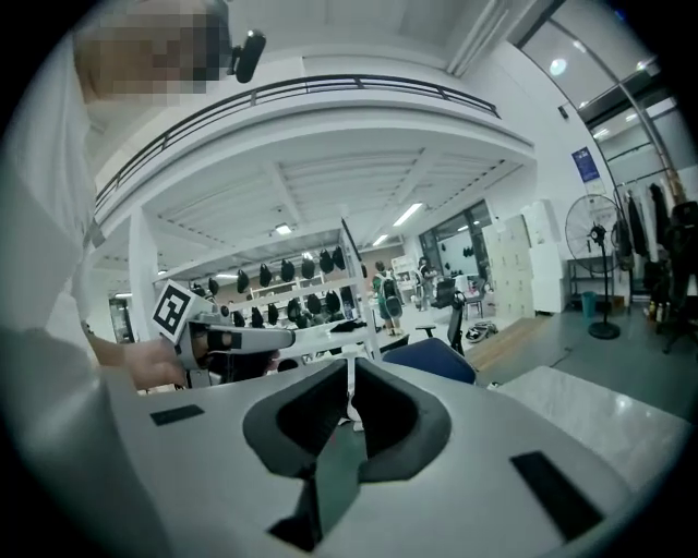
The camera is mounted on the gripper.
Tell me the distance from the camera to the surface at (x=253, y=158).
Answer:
3.8 feet
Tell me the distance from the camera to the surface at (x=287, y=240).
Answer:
3.9 feet
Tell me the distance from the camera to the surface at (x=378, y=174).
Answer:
7.4 feet
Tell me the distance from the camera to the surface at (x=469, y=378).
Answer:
1.8 feet
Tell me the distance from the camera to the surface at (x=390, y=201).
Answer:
10.7 feet
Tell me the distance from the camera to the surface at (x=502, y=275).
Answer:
8.0 feet
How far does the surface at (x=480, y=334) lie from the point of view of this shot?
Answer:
7.3 feet
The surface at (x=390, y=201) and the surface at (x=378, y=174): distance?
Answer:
3.6 feet
